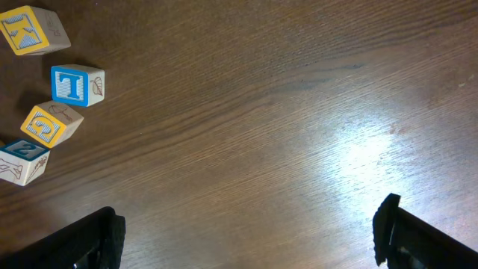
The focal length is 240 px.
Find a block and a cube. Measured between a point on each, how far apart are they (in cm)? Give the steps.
Block: at (52, 122), depth: about 21.9 cm
Cube: at (24, 155), depth: about 23.5 cm
Gap in the image plane: about 5.1 cm
Depth gap = 23.5 - 21.9 = 1.6 cm
Distance = sqrt(gap in the image plane^2 + depth gap^2) = sqrt(5.1^2 + 1.6^2) = 5.3 cm
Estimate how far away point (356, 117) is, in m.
0.264
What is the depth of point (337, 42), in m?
0.238
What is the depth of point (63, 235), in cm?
6.7
